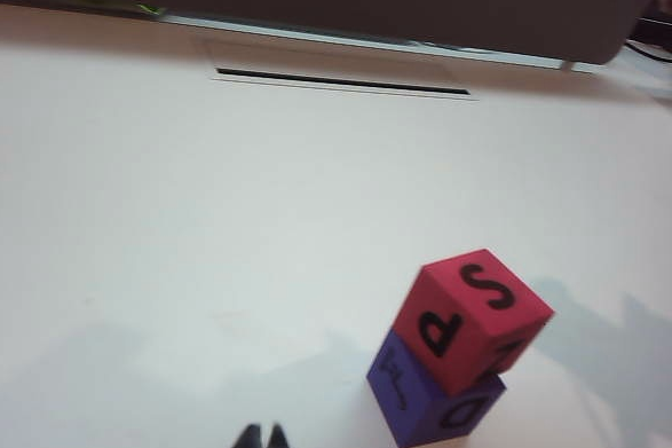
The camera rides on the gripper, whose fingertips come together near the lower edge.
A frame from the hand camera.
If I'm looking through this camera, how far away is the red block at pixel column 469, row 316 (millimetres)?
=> 255 millimeters or so.
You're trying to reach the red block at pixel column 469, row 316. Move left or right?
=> Right, as far as I can tell.
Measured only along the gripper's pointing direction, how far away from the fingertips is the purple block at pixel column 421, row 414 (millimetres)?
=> Still 137 millimeters.
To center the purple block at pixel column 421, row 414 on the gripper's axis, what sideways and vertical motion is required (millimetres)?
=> The alignment correction needed for the purple block at pixel column 421, row 414 in the end effector's frame is 66 millimeters to the right and 141 millimeters down.
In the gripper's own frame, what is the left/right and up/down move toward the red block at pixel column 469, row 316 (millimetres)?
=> To line the gripper up with the red block at pixel column 469, row 316 in its own frame, it should move 83 millimeters to the right and 78 millimeters down.
